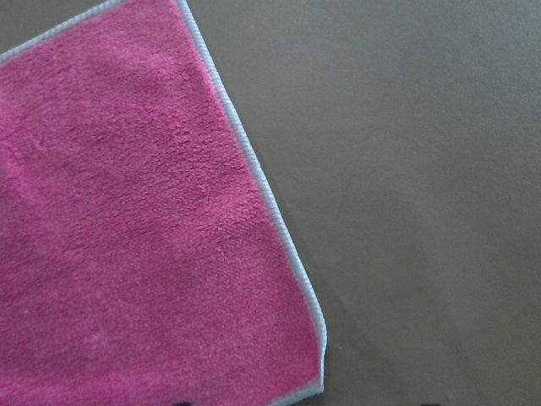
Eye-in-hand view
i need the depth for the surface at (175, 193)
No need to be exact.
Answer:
21 cm
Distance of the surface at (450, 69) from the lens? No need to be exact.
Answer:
20 cm
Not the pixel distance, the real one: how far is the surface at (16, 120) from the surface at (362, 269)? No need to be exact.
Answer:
21 cm
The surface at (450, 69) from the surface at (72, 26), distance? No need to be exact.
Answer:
21 cm
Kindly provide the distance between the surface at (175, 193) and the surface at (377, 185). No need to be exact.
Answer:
11 cm
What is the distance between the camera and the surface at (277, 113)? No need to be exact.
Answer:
21 cm
